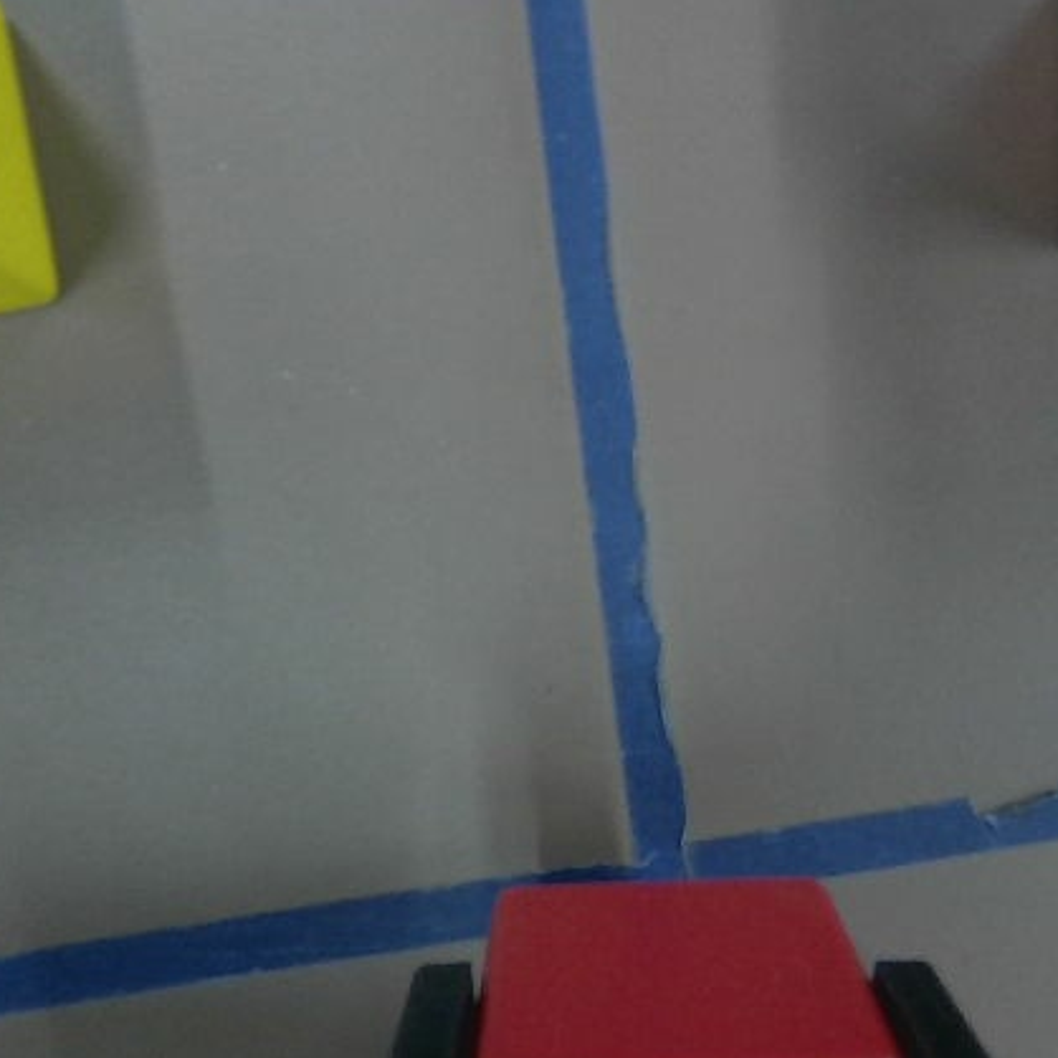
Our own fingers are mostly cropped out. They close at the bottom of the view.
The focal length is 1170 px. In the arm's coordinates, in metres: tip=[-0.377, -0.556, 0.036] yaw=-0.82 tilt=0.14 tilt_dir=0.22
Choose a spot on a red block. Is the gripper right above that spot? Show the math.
Red block: pixel (679, 1031)
Going straight down, the gripper lands at: (669, 1028)
Offset right in the picture ≈ -0.002 m
Offset up in the picture ≈ 0.007 m
Picture right, in the arm's axes = (cos(yaw), sin(yaw)) = (cos(-0.82), sin(-0.82)) = (0.682, -0.731)
Picture up, in the arm's axes = (-sin(yaw), cos(yaw)) = (0.731, 0.682)
Move = offset right · picture right + offset up · picture up = -0.002 · (0.682, -0.731) + 0.007 · (0.731, 0.682) = (0.004, 0.006) m
New position = tip + move = (-0.377, -0.556) + (0.004, 0.006) = (-0.373, -0.550) m
Distance to move = √(0.004² + 0.006²) = 0.007 m
Lined up (within 0.02 m)? 0.007 < 0.02, so yes
